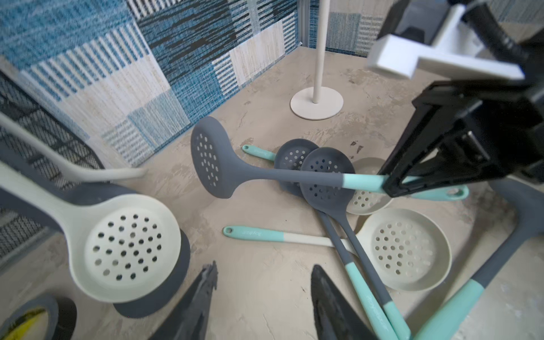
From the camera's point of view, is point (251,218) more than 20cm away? Yep
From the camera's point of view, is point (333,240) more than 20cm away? Yep
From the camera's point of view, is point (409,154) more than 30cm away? Nope
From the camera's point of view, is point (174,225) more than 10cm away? Yep
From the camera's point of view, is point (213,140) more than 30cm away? Nope
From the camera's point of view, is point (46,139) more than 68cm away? Nope
